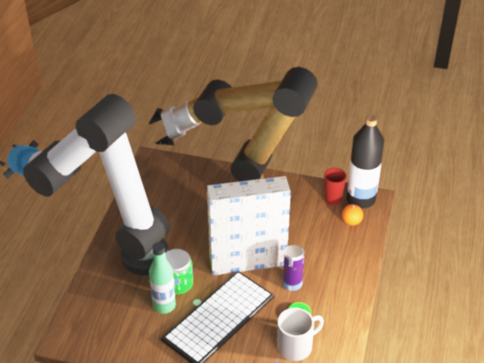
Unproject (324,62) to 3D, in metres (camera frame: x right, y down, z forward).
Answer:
(0.392, -0.569, 4.253)

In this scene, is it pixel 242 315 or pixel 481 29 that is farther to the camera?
pixel 481 29

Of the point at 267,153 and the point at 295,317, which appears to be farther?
the point at 267,153

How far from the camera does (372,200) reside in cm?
262.6

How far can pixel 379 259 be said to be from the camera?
2.49 m

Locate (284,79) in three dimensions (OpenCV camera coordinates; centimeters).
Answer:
(10.9, -25.9, 226.9)

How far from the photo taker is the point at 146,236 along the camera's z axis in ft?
7.76

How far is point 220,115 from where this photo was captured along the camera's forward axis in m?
2.47

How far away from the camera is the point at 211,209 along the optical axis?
2268 millimetres

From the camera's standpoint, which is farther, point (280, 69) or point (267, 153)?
point (280, 69)

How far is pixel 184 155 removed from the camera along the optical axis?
2.80 metres

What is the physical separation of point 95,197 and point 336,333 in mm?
1571

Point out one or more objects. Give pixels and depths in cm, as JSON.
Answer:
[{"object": "jar", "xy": [181, 269], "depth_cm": 233.6}, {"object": "mug", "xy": [296, 327], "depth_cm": 229.1}]

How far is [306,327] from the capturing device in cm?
227.0

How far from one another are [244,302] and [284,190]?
12.90 inches

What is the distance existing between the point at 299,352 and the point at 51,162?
790 mm

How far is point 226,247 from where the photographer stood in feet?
7.81

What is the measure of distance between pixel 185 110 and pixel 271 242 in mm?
449
